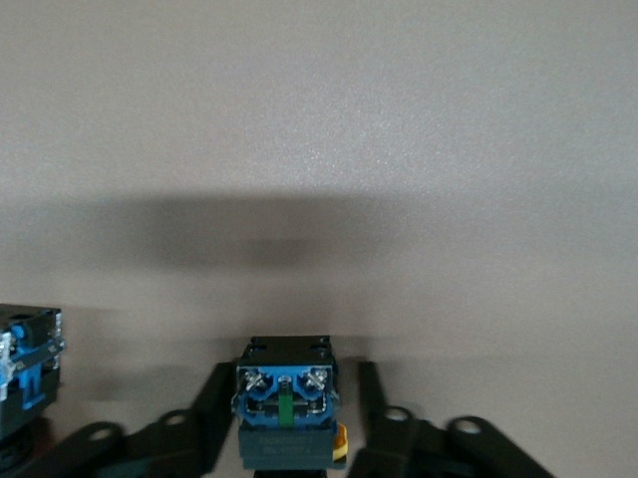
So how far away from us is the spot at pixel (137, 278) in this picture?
15.6 cm
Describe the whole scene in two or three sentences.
A plain, pale grey surface fills most of the view, with a soft dark shadow across it. Along the bottom edge are black gripper parts and a small black and blue component with a bit of green in its middle and yellow at its side. Another black and blue component is partly visible at the left edge.
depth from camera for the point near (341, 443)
14.5 cm
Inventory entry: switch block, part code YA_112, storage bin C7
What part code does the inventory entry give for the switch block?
The part code given for the switch block is YA_112.
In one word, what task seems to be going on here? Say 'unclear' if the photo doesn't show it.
Unclear
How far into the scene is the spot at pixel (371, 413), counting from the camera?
12.3 cm
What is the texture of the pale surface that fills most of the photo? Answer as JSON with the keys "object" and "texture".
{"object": "pale surface", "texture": "fine-grained"}
